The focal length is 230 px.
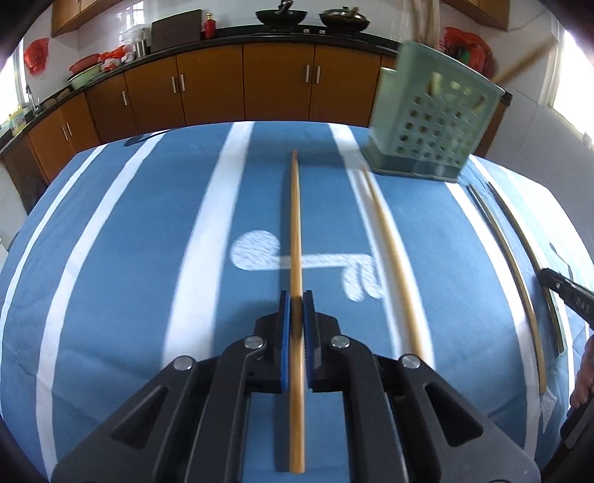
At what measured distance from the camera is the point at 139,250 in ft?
0.480

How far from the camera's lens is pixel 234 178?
20.2 centimetres

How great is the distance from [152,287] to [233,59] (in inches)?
50.87

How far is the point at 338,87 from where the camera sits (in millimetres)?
1073

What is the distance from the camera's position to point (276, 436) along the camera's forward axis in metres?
0.084

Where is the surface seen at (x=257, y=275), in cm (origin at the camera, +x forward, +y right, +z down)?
(14.3, -2.5, 2.1)

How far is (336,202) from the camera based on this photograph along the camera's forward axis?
19.0 centimetres

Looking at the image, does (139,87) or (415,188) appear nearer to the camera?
(415,188)

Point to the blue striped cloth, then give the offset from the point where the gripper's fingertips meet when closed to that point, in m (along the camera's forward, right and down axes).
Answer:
(149, 241), offset (0.022, -0.115, -0.036)

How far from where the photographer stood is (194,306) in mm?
126

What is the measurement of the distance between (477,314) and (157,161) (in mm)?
353

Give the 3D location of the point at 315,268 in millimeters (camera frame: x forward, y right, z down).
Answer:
(149, 12, 17)

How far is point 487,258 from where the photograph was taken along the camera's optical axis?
0.164 meters

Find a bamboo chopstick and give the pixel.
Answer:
[295, 222]

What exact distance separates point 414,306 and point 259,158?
0.199m

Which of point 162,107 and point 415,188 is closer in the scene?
point 415,188

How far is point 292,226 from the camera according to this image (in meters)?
0.164

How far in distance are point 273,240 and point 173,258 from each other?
0.074 m

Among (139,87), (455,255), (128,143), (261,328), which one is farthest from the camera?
(139,87)
